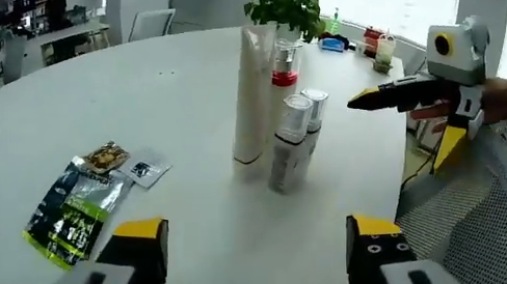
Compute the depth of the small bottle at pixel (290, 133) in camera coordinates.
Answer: It's 21.6 cm away.
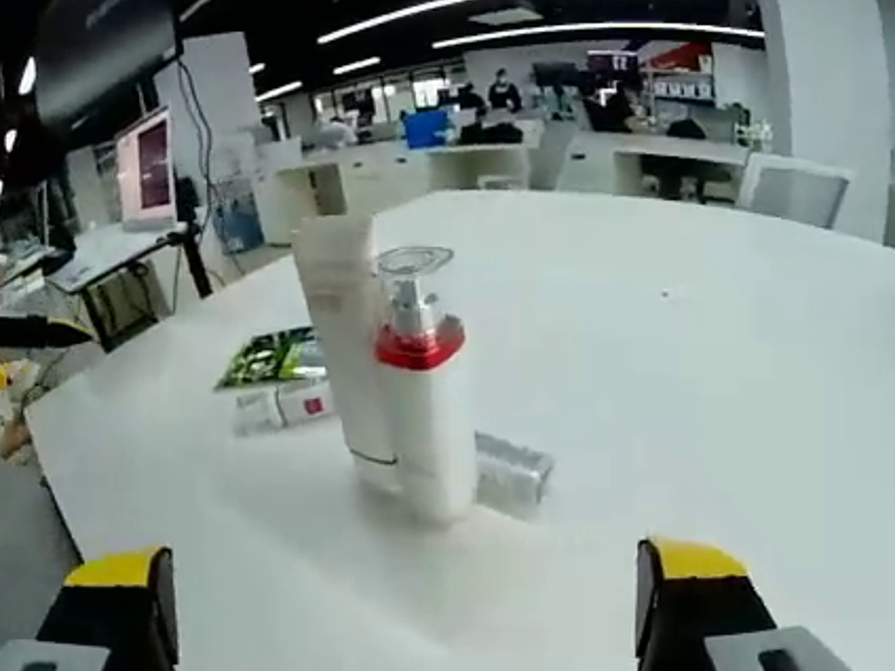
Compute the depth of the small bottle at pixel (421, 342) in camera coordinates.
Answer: It's 21.1 cm away.
